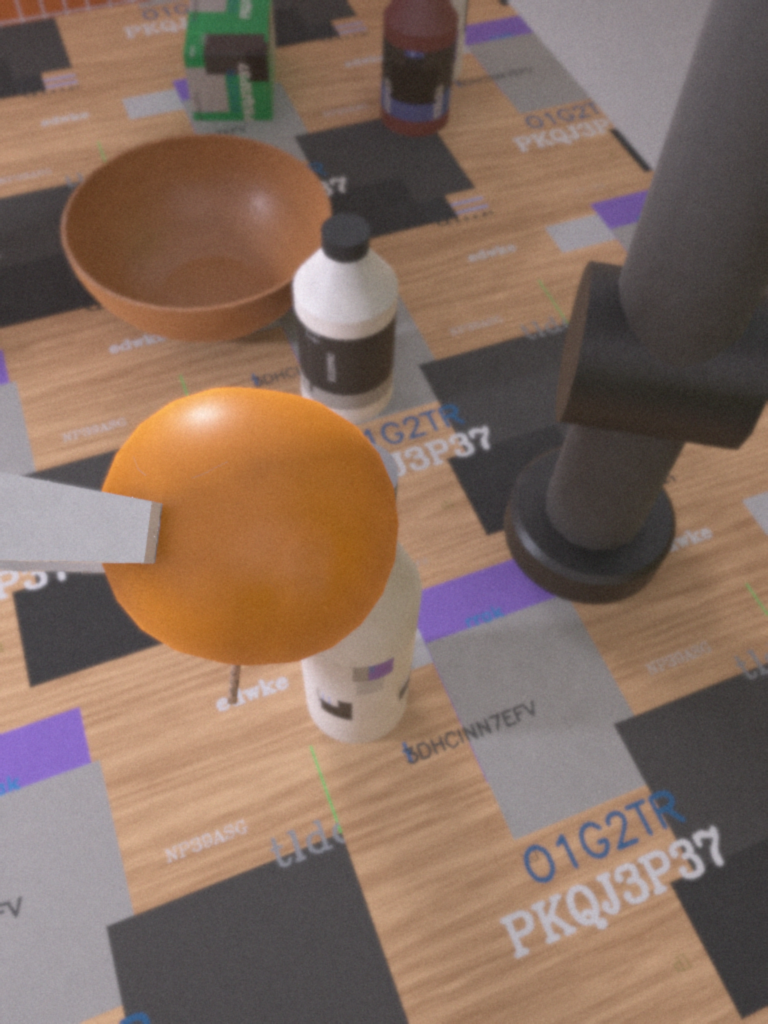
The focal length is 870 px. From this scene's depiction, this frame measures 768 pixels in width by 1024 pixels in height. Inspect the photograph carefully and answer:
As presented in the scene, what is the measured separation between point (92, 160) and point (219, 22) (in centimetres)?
17.1

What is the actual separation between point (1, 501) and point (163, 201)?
0.588 meters

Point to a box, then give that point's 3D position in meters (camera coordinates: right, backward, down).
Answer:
(230, 60), at (-0.136, -0.768, -0.399)

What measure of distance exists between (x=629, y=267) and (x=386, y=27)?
485 millimetres

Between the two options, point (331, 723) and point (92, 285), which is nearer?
point (331, 723)

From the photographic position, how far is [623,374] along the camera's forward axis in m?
0.402

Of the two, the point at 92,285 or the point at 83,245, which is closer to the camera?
the point at 92,285

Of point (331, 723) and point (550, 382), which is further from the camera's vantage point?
point (550, 382)

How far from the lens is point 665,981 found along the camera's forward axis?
443 millimetres

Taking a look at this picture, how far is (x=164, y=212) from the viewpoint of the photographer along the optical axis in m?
0.705

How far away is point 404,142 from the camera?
808 millimetres

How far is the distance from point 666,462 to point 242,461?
335mm

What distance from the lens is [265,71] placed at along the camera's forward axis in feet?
2.553

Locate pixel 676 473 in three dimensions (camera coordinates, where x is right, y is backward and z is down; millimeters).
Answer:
(207, -614, -27)

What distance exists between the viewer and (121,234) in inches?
26.97

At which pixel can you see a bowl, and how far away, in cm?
[195, 234], 71.5 cm

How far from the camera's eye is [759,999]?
440mm

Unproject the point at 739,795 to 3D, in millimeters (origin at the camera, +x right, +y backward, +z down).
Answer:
(202, -494, 161)

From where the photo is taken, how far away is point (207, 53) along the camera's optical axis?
76.3 centimetres
